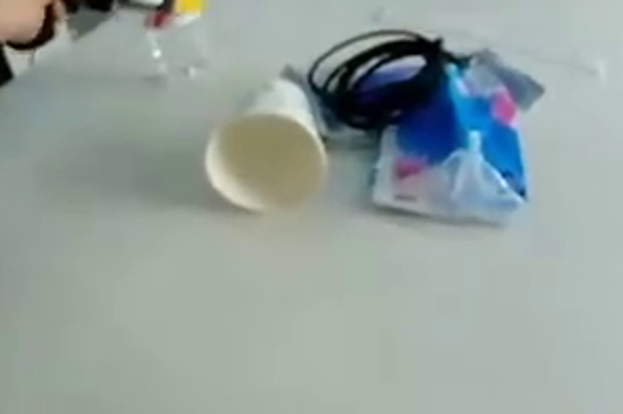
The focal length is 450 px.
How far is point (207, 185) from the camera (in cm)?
31.2
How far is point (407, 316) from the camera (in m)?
0.221
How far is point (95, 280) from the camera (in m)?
0.264
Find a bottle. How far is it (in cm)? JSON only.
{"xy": [177, 55], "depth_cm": 42.2}
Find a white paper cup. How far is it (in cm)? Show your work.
Location: (262, 158)
Edge pixels: (223, 196), (315, 119)
Span in pixels = √((315 - 223)² + (196 - 119)²) = 120 px
True span ≈ 7.6 cm
Distance from the camera = focal length · true span / span in pixels = 450 · 7.6 / 120 = 28.5 cm
